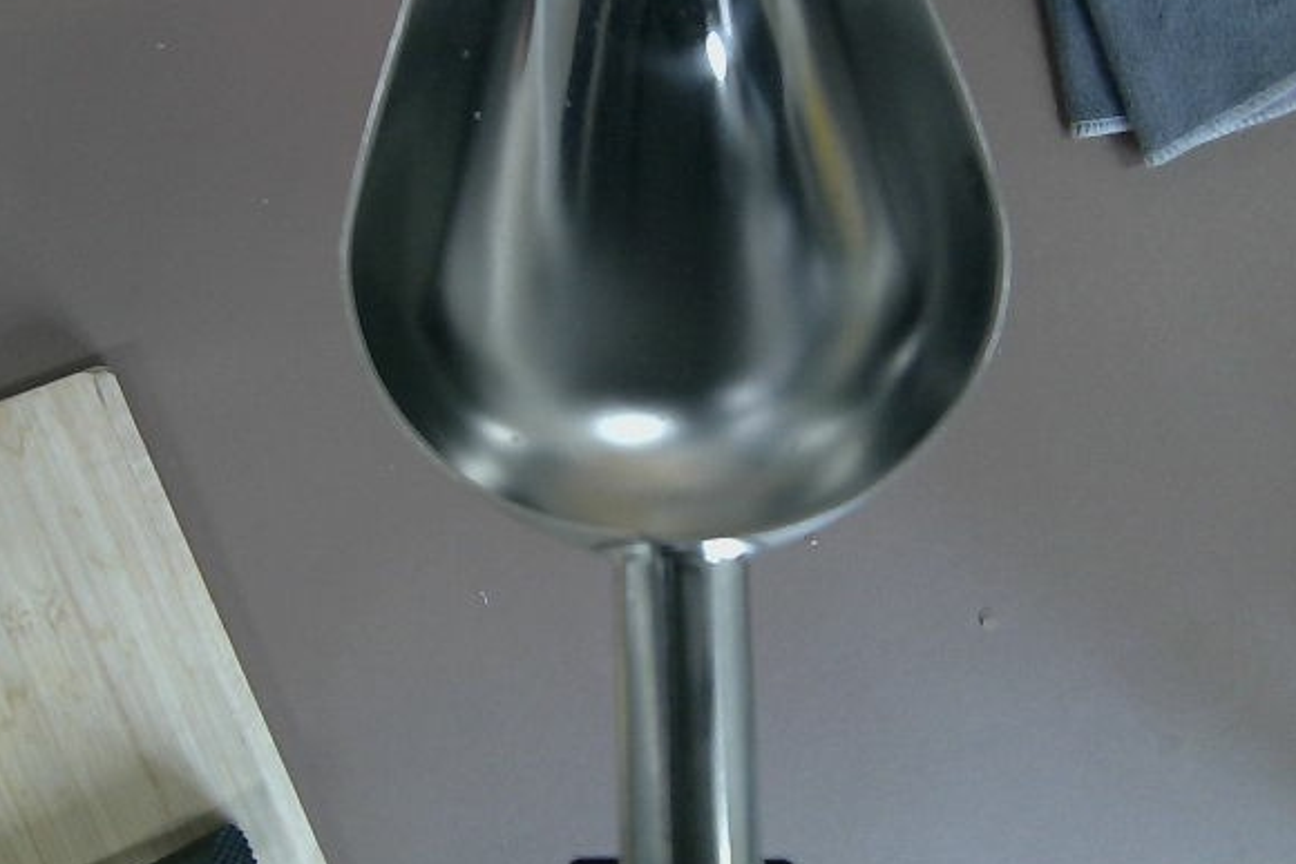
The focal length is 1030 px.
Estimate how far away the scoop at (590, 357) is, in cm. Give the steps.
True span ≈ 8.6 cm
Endpoints: (369, 357), (982, 357)
Span in the image = 982 - 369 = 613 px
Depth = focal length × true span / span in the image = 1030 × 8.6 / 613 = 14.5 cm
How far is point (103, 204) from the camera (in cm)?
36.4
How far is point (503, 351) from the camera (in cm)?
13.6
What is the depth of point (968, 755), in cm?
40.9
